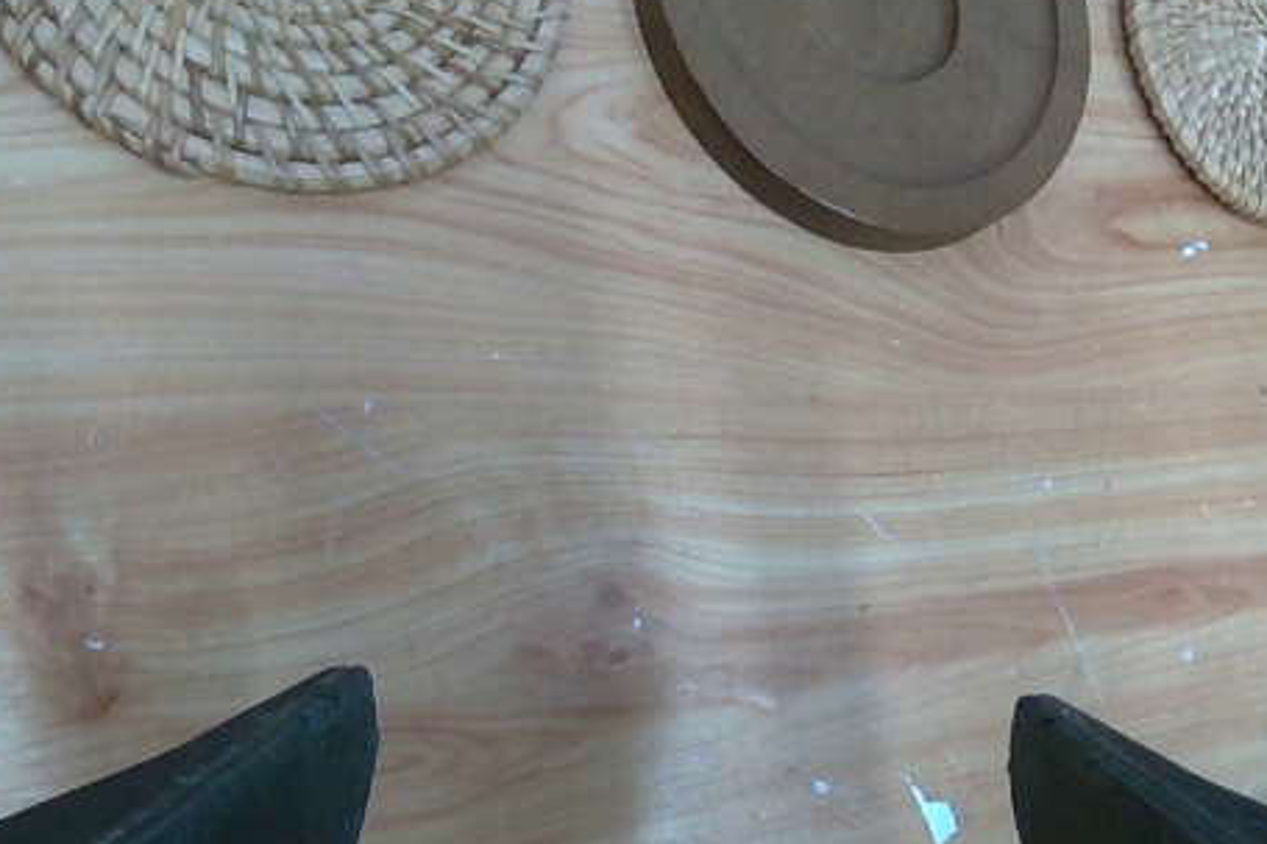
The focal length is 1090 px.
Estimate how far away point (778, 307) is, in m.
0.226
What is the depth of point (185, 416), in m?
0.181
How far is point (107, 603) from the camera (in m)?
0.174
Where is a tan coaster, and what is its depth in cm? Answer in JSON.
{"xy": [265, 40], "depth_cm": 18.6}
